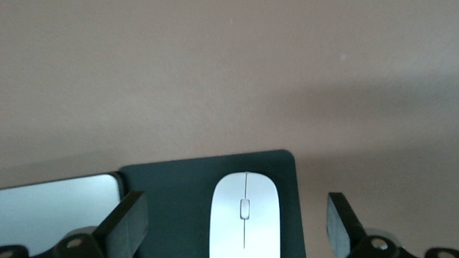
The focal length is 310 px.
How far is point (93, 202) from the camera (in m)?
0.27
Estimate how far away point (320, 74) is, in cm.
26.7
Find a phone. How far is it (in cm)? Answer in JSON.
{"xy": [40, 213], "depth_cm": 26.9}
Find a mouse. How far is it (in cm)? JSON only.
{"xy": [246, 204], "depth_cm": 25.8}
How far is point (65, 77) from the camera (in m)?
0.28
